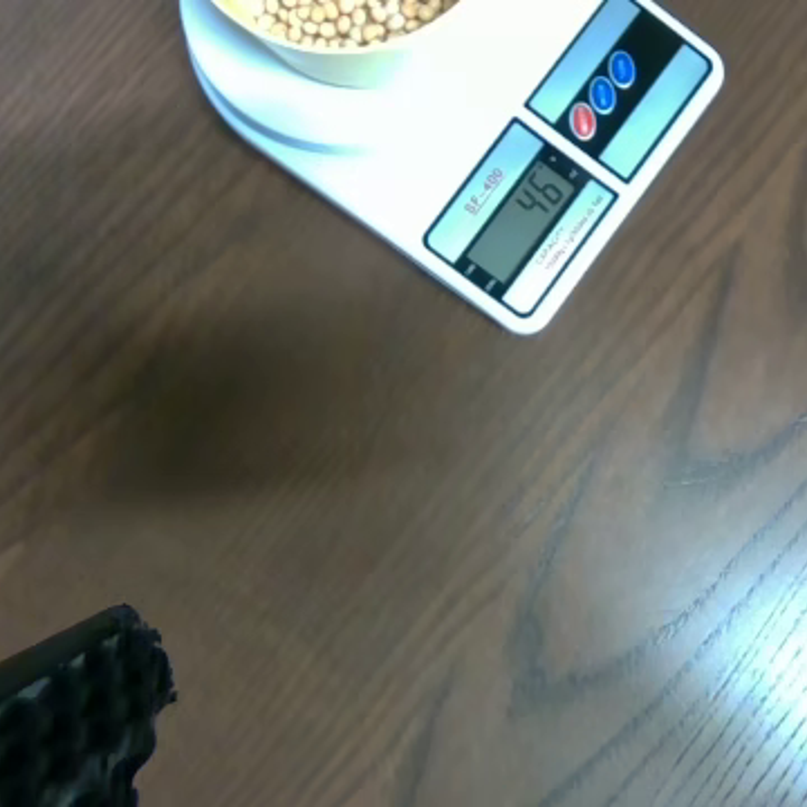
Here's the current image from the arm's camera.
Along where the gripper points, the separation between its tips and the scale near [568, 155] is 252 millimeters.
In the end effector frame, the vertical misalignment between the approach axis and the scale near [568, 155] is 31 millimeters up.
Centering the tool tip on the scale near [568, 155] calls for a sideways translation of 25 millimeters right.
